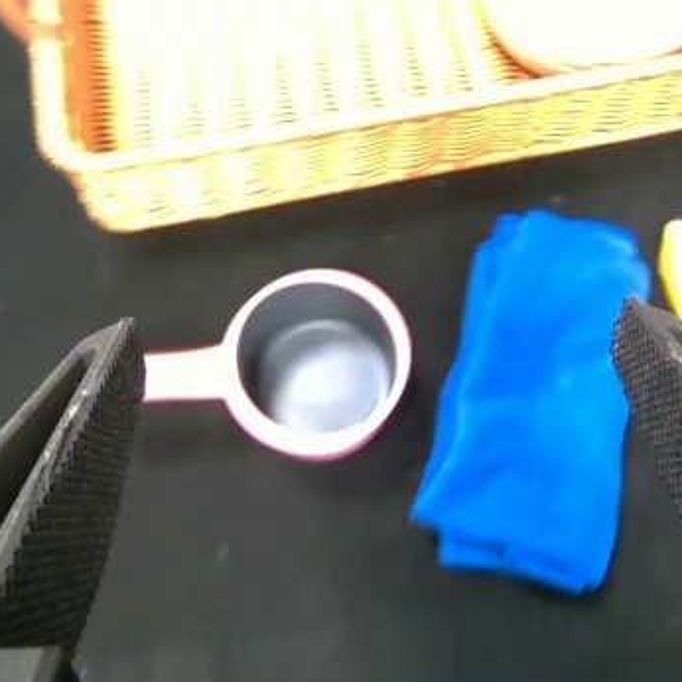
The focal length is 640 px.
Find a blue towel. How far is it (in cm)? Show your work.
Location: (517, 501)
Edges: (504, 572), (575, 220)
Size in pixels = √((575 − 504)² + (572 − 220)²) = 359 px
Physical size ≈ 18.2 cm
Distance = focal length × physical size / size in pixels = 640 × 18.2 / 359 = 32.4 cm
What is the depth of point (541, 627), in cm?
31.3
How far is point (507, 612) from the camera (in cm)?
31.6
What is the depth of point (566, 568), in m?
0.29
